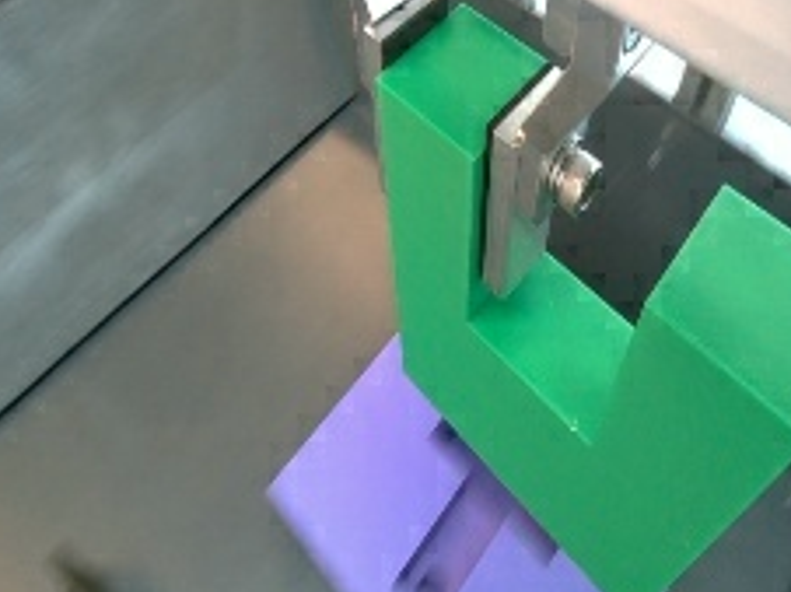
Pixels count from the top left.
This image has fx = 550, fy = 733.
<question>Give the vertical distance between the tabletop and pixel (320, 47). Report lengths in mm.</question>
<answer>39 mm</answer>
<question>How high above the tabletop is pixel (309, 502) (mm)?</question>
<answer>53 mm</answer>
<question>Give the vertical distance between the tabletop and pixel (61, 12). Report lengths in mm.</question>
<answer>130 mm</answer>
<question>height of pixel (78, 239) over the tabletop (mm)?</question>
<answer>41 mm</answer>
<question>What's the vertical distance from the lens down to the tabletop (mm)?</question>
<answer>408 mm</answer>
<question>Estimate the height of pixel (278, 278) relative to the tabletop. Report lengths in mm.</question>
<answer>0 mm</answer>
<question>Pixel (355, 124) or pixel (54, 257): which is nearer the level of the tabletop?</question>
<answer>pixel (355, 124)</answer>
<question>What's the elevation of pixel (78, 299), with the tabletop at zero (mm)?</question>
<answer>19 mm</answer>
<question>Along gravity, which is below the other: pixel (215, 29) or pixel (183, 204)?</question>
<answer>pixel (183, 204)</answer>
